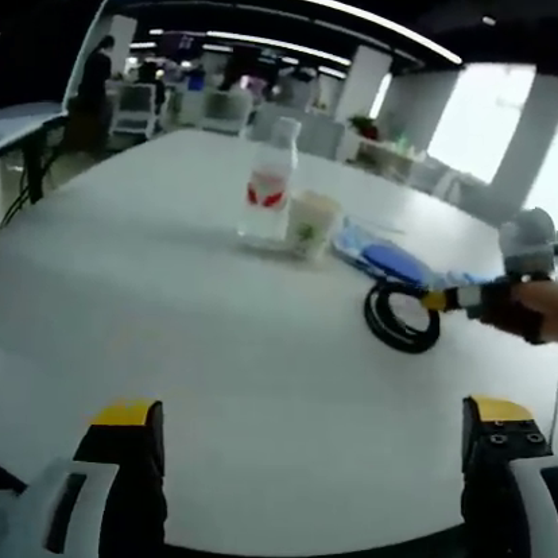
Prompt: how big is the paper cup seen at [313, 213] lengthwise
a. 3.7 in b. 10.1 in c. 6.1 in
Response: a

